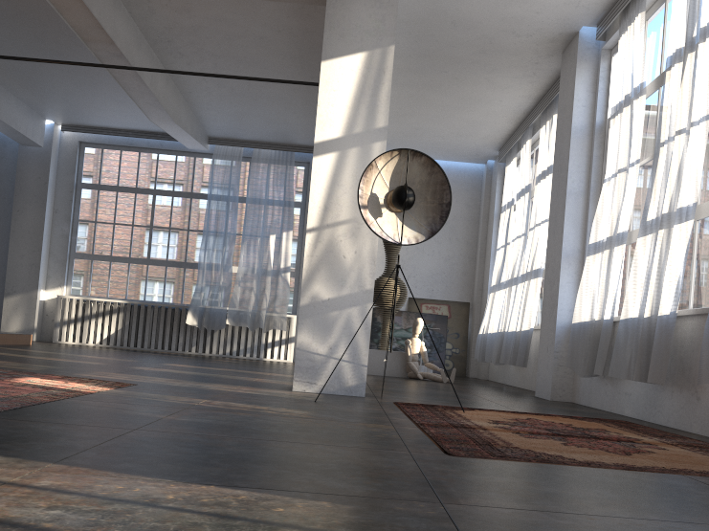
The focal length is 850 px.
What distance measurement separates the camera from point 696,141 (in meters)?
6.21

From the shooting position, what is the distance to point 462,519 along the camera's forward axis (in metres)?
2.06

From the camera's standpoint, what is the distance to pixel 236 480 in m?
2.37

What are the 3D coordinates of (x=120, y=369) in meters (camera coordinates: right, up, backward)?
(-2.17, -0.97, -7.82)

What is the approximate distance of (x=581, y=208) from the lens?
906 cm

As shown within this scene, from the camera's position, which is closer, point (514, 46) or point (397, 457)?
point (397, 457)

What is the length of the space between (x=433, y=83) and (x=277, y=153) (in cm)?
500

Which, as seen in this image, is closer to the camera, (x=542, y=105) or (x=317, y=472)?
(x=317, y=472)

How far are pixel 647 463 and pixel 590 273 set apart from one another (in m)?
4.88

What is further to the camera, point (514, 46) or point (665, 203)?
point (514, 46)

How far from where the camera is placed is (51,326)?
1565 centimetres

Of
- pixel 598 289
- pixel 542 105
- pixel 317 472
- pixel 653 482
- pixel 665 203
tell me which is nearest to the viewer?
pixel 317 472

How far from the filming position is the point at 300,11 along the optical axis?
9.39 meters

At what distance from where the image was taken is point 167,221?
15826mm

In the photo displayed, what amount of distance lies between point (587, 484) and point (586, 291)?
5.67m

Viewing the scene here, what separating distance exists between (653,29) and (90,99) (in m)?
9.20

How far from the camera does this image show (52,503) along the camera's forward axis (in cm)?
187

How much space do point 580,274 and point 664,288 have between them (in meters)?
2.89

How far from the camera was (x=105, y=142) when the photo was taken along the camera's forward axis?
16.0 meters

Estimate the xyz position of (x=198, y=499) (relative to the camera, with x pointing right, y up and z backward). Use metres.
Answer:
(-0.38, -0.57, -2.05)

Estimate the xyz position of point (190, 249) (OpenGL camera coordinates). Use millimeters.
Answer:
(-3030, 294, -15787)

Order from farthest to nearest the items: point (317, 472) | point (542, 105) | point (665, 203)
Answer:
1. point (542, 105)
2. point (665, 203)
3. point (317, 472)

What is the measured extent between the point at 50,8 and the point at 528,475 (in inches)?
351
